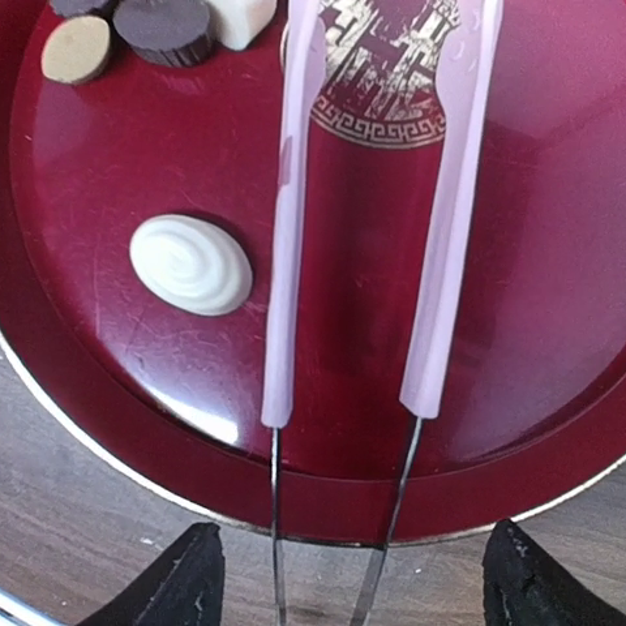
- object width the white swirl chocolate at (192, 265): 26 mm
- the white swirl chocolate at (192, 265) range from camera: 115 mm
